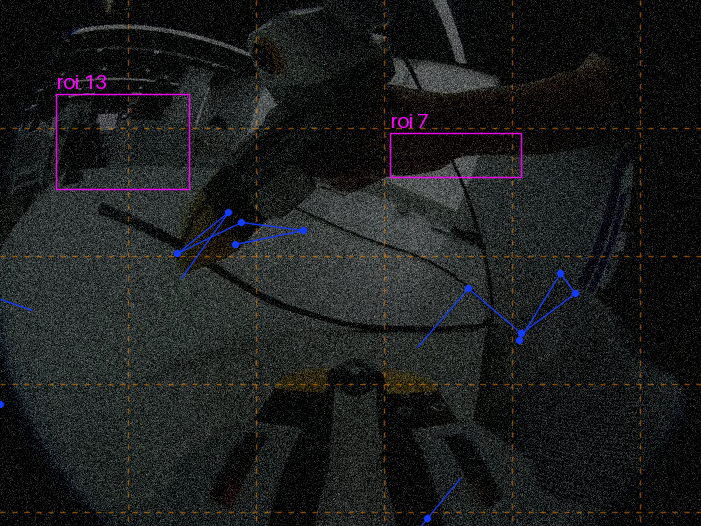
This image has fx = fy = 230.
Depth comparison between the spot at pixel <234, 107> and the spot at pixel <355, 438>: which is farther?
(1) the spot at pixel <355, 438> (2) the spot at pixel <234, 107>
(2) the spot at pixel <234, 107>
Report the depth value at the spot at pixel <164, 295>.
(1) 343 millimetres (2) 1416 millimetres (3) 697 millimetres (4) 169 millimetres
(4) 169 millimetres
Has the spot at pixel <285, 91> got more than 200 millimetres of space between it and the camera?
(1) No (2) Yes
(1) No
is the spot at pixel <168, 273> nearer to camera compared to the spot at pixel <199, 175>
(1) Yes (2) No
(1) Yes
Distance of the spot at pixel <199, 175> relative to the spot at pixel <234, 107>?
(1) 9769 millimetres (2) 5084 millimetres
(2) 5084 millimetres
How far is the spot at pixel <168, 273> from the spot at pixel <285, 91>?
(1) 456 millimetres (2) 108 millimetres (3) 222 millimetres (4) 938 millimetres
(3) 222 millimetres
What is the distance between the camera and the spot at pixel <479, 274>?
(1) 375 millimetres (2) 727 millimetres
(2) 727 millimetres
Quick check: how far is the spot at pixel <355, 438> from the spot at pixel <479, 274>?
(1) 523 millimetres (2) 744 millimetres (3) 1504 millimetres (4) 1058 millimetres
(2) 744 millimetres
